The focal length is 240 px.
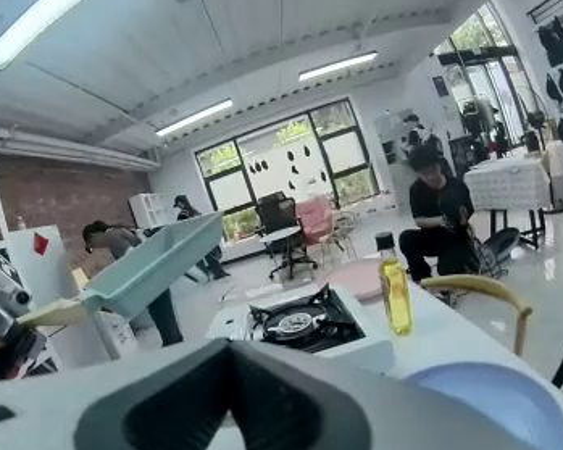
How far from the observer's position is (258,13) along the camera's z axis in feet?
6.965

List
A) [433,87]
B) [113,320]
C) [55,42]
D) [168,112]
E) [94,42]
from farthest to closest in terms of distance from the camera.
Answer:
1. [433,87]
2. [168,112]
3. [113,320]
4. [94,42]
5. [55,42]

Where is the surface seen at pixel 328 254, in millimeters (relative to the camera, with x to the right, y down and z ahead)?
(738, 454, 3849)

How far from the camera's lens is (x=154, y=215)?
4.181 m

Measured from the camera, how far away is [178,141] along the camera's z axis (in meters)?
4.505

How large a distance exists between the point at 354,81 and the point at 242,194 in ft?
10.601

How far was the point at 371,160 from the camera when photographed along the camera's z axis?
4.746 metres

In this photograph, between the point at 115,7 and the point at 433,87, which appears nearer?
the point at 115,7

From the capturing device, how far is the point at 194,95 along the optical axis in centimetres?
299.9

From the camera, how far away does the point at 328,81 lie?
4540 millimetres

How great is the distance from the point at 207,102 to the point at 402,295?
423.4cm

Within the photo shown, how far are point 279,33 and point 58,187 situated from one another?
3.521 meters

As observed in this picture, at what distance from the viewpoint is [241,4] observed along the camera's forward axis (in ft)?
6.176

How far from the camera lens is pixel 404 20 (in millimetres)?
2907

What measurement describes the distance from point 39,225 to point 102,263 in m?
1.119

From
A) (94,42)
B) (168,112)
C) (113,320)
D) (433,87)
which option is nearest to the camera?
(94,42)

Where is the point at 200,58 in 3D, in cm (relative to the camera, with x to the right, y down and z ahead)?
(-92.5, -206.0, 254.3)

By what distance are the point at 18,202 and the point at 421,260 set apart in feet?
13.631

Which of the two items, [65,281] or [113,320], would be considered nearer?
[65,281]

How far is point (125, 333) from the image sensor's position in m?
2.271

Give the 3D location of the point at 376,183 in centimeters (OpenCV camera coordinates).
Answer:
(191.4, -82.6, 481.4)

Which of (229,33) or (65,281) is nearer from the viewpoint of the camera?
(65,281)

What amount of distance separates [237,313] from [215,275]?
3.708 m
